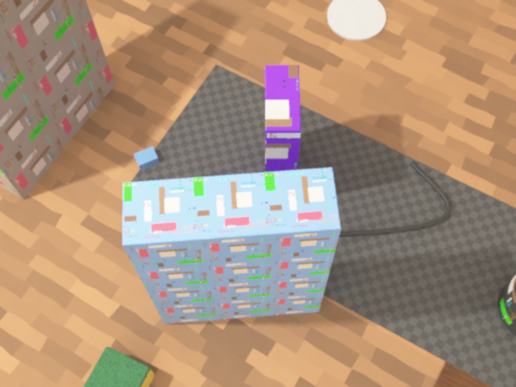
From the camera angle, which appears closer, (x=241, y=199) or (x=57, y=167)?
(x=241, y=199)

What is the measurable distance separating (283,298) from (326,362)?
0.336 ft

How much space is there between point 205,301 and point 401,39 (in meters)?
0.496

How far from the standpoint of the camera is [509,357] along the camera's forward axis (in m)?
0.797

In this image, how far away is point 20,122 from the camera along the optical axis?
0.802 m

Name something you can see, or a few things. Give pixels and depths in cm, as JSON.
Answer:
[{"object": "coaster", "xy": [356, 18], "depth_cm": 100.1}, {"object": "box", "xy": [282, 118], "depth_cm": 72.4}]

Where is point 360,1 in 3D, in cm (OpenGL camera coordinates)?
(15.2, 28.4, -101.5)

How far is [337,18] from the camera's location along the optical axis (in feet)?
3.286

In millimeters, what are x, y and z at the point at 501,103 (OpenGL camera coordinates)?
(335, 123, -943)

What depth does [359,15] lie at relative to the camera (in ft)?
3.293

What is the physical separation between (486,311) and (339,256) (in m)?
0.185

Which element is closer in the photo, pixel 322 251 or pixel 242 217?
pixel 242 217

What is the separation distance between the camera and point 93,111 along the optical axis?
942 mm

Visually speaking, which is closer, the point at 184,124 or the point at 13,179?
the point at 13,179

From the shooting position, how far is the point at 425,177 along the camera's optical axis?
0.889m

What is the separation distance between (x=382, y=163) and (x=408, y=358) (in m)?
0.255

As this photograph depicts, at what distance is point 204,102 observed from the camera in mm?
947

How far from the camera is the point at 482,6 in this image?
101.4cm
